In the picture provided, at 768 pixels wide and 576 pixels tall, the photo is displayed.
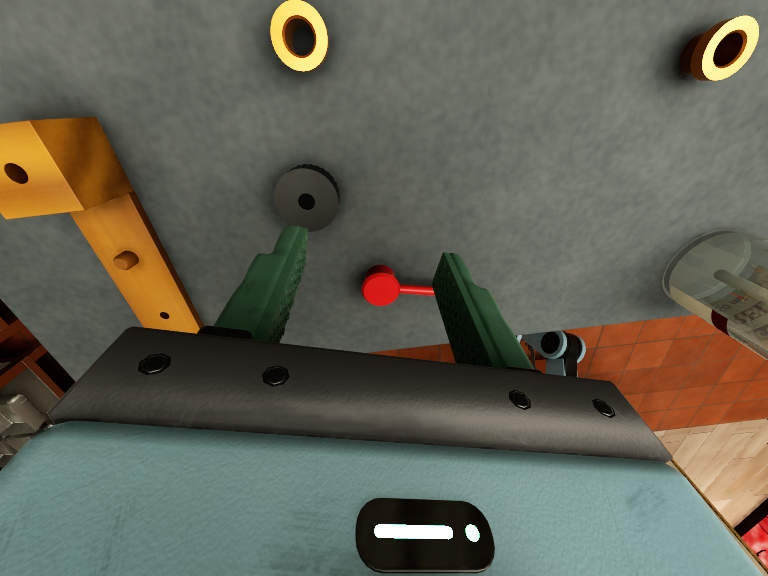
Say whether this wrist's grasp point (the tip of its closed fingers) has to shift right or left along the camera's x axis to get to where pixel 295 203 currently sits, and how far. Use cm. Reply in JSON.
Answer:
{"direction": "left", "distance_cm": 6.1}

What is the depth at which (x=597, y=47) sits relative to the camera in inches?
8.11

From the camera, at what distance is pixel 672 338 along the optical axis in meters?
1.559

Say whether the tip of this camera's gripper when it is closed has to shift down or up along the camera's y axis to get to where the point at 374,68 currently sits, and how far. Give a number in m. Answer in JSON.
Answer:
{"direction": "up", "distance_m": 0.131}

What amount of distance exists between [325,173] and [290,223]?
0.152 feet

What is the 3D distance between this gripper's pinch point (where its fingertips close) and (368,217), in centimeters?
11.4

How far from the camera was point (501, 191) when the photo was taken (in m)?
0.252

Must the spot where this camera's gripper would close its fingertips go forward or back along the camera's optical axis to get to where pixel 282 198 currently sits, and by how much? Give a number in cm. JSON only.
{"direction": "forward", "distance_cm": 7.4}

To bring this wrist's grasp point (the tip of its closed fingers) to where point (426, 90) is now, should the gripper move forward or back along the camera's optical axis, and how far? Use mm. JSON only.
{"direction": "forward", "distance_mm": 61}

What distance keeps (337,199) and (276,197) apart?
0.044 metres

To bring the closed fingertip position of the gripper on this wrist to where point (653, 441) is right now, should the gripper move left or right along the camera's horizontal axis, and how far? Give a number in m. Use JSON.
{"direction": "right", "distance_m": 0.061}

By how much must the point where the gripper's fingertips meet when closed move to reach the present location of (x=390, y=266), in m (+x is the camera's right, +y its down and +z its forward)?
(0.011, -0.005, 0.130)

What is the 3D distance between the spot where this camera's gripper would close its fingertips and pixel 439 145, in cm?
13.1

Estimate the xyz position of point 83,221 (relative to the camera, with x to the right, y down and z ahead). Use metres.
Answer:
(-0.232, -0.051, 0.237)

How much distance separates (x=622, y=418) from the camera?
0.068m

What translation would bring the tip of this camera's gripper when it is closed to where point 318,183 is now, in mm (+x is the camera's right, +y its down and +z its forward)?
(-42, -61, 71)

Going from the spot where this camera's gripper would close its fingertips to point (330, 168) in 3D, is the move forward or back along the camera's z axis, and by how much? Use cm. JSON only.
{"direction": "forward", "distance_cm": 8.4}

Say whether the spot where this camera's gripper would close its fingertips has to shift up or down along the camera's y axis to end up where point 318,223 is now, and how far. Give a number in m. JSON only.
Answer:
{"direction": "up", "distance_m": 0.035}

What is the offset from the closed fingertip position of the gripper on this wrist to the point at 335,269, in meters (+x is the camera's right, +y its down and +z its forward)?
(-0.039, -0.002, 0.129)

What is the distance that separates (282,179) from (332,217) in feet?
0.143
